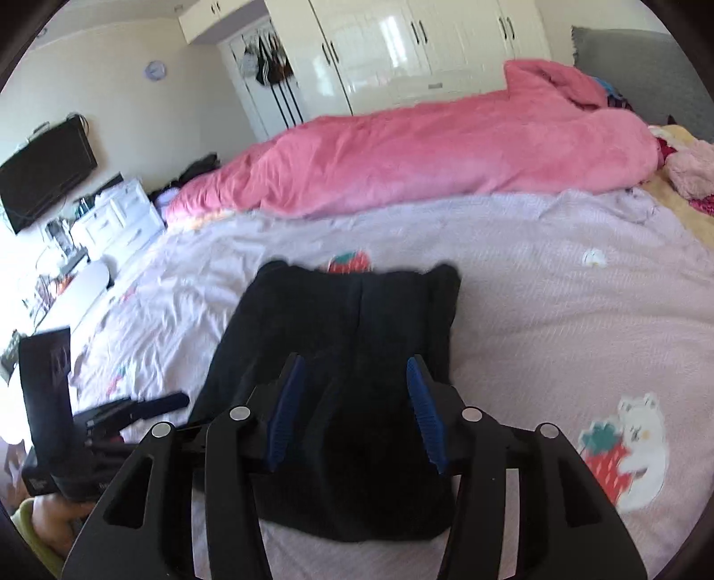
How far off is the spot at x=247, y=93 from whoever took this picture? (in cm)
About 250cm.
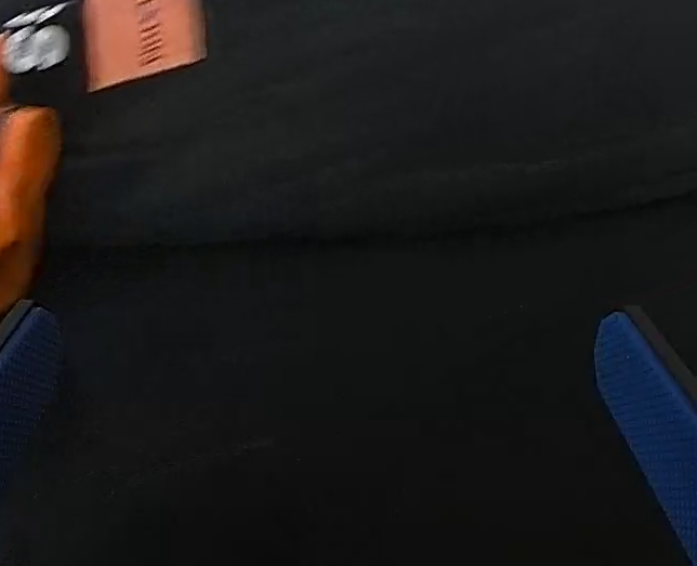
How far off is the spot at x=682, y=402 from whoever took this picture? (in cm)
About 8cm.
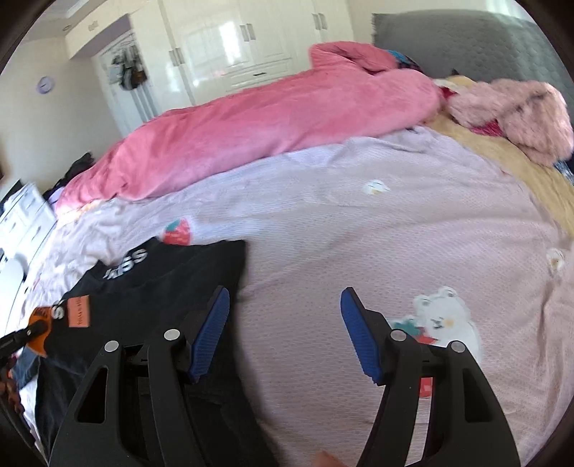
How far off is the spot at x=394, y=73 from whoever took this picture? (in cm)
About 41cm.
